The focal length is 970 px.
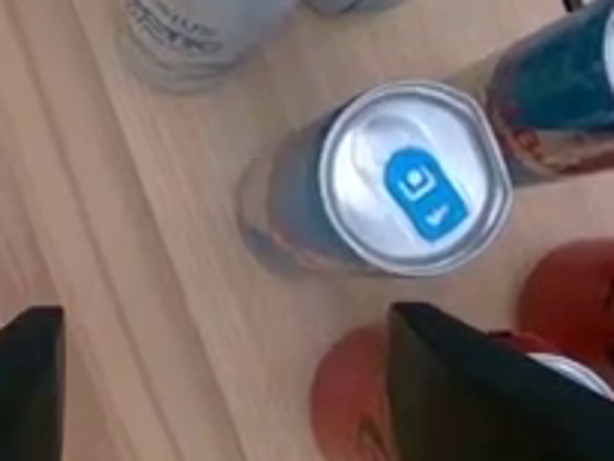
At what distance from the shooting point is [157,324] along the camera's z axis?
422 millimetres

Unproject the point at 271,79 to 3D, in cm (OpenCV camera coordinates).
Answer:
(-1.6, -6.2, 39.6)

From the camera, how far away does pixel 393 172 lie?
0.872 feet

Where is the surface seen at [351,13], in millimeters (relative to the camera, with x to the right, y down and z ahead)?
(17, -89, 400)

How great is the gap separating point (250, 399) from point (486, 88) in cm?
14.8

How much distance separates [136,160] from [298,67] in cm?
7.7

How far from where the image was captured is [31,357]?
0.283 ft

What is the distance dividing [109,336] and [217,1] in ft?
0.655

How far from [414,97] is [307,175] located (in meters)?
0.036

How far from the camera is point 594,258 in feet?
1.232

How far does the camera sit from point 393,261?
0.869ft

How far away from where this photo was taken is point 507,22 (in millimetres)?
425

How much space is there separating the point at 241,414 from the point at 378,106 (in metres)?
0.164

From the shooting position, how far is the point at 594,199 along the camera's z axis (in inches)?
16.96

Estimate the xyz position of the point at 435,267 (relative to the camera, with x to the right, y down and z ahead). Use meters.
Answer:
(0.033, 0.010, 0.268)

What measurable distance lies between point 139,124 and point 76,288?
82 mm

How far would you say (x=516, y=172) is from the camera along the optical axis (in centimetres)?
36.7

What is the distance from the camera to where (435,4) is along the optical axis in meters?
0.417
